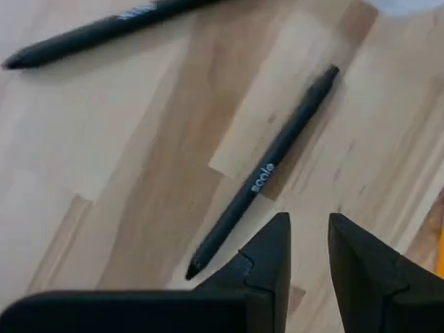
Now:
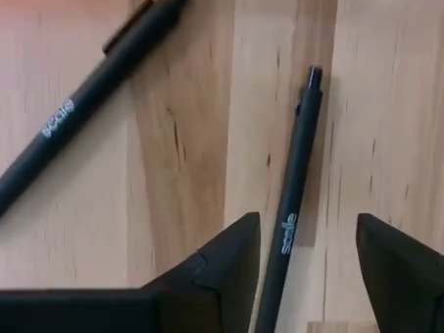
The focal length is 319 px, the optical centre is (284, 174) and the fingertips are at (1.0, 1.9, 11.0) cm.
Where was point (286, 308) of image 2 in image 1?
[233, 239]
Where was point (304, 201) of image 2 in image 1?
[284, 162]
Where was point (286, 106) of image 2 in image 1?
[301, 86]
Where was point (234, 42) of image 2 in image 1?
[285, 24]
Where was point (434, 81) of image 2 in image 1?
[411, 121]
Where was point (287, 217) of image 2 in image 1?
[266, 165]
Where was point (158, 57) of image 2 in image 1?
[229, 6]
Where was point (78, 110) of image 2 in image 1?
[158, 11]
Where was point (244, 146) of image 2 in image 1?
[258, 100]
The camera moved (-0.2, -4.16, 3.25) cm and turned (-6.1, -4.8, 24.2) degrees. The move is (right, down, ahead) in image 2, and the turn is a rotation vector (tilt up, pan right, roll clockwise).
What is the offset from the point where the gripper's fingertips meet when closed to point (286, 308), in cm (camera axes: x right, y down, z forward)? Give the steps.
Same point in image 1: (233, 239)
Lens distortion: small
Without the rotation = (233, 239) rotated by (6.1, 4.8, -24.2) degrees = (283, 214)
Parallax in y = 214 − 308 = -94 px
Pixels from centre = 214 − 174 = 40 px
Depth = (focal length × move down − pixels from centre × move ahead) / parallax = (319 × (-4.16) − 40 × 3.25) / (-94) = (-1327.04 − 130) / (-94) = -1457.04 / (-94) = 15.5 cm
Right of the camera = (x − centre x) × depth / focal length = (286 − 284) × 15.5 / 319 = 0.1 cm
Down from the camera = (y − centre y) × depth / focal length = (308 − 174) × 15.5 / 319 = 6.5 cm
From the fingertips = (right, down, depth) − fingertips = (0.1, 6.5, 15.5) − (1.0, 1.9, 11.0) = (-0.9, 4.6, 4.5) cm
Would the fingertips close on that exact spot? no
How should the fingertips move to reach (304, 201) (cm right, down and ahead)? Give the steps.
Same point in image 1: (284, 162)
Lens distortion: small
Without the rotation = (284, 162) rotated by (6.1, 4.8, -24.2) degrees = (298, 124)
Parallax in y = 124 − 201 = -77 px
Pixels from centre = 124 − 174 = -50 px
Depth = (focal length × move down − pixels from centre × move ahead) / parallax = (319 × (-4.16) − (-50) × 3.25) / (-77) = (-1327.04 − (-162.5)) / (-77) = -1164.54 / (-77) = 15.1 cm
Right of the camera = (x − centre x) × depth / focal length = (304 − 284) × 15.1 / 319 = 0.9 cm
Down from the camera = (y − centre y) × depth / focal length = (201 − 174) × 15.1 / 319 = 1.3 cm
From the fingertips = (right, down, depth) − fingertips = (0.9, 1.3, 15.1) − (1.0, 1.9, 11.0) = (-0.1, -0.6, 4.1) cm
Would the fingertips close on that exact spot? no
